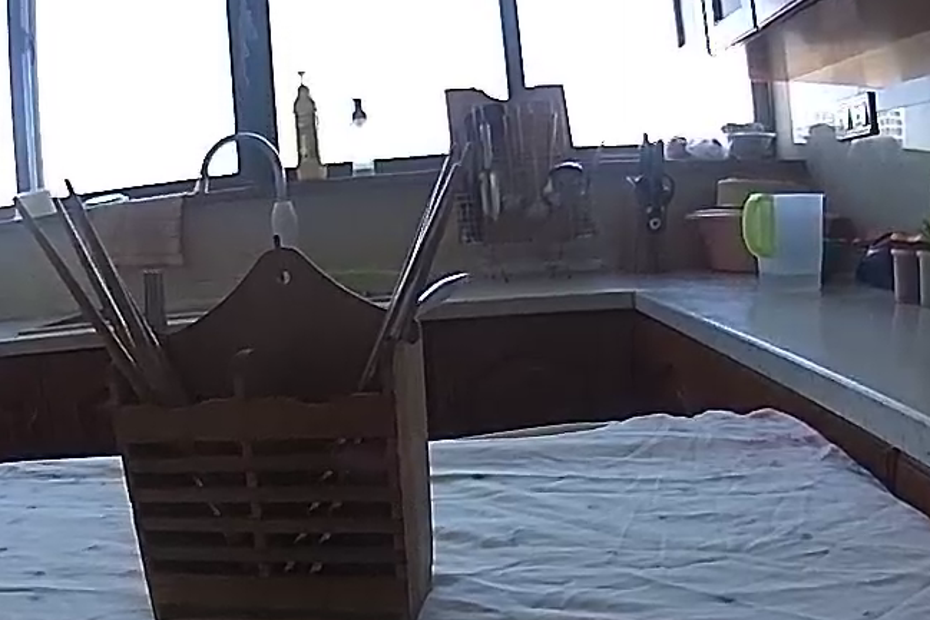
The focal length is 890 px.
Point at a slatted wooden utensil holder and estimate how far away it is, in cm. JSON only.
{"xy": [283, 493], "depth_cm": 42.3}
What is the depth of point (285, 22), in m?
2.127
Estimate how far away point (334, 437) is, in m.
0.411
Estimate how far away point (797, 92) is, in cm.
188.4
